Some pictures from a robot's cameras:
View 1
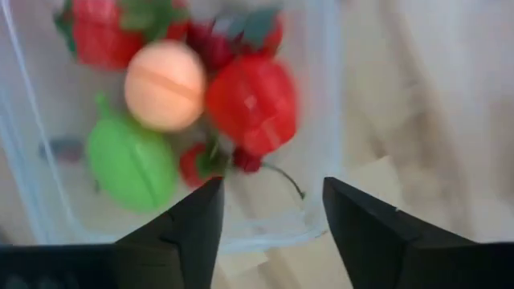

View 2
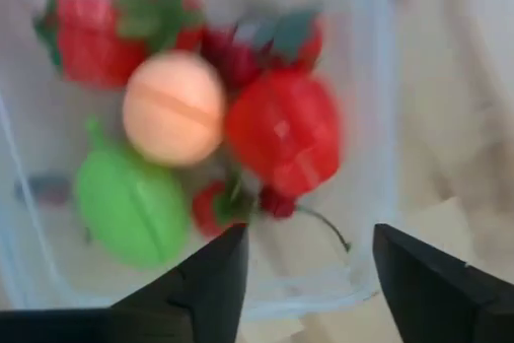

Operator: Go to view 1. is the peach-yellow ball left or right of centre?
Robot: Left.
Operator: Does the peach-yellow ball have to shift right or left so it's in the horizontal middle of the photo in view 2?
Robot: Right.
